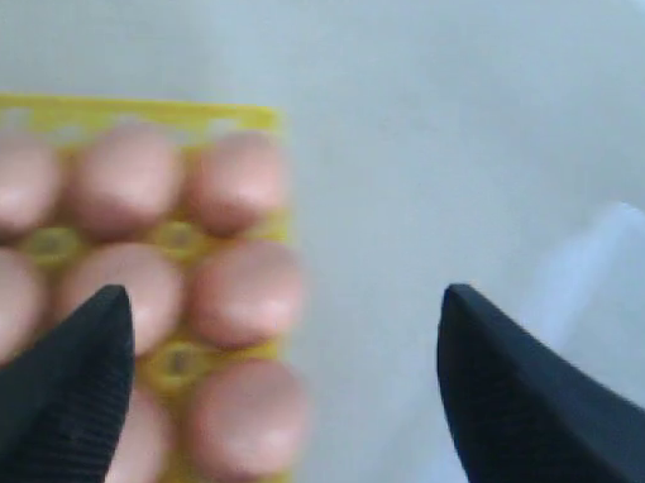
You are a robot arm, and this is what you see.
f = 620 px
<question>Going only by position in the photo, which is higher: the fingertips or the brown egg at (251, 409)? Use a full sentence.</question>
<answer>In the photo, the fingertips appear higher than the brown egg at (251, 409).</answer>
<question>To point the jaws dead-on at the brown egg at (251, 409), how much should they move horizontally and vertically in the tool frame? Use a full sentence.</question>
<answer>The gripper should go 0.5 inches to the left and 3.2 inches down.</answer>
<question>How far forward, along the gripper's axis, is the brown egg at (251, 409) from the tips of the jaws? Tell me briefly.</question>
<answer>That'd be 2.7 inches.</answer>
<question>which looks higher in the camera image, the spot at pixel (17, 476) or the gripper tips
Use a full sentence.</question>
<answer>The gripper tips are higher in the camera image.</answer>
